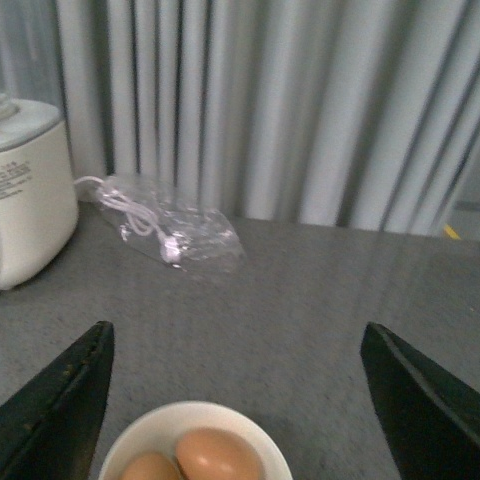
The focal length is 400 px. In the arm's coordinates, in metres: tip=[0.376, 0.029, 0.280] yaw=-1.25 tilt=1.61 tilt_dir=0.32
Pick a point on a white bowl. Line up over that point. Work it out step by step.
White bowl: pixel (155, 430)
Where the gripper would land: below the image
Error right in the image ≈ -0.034 m
Error up in the image ≈ 0.104 m
Image right, in the arm's axes = (cos(yaw), sin(yaw)) = (cos(-1.25), sin(-1.25)) = (0.315, -0.949)
Image up, in the arm's axes = (-sin(yaw), cos(yaw)) = (0.949, 0.315)
Move = error right × image right + error up × image up = -0.034 × (0.315, -0.949) + 0.104 × (0.949, 0.315) = (0.088, 0.065) m
Target = tip + move = (0.376, 0.029) + (0.088, 0.065) = (0.464, 0.094) m
Distance to move = √(0.088² + 0.065²) = 0.109 m
Already lined up (within 0.02 m)? 0.109 ≥ 0.02, so no
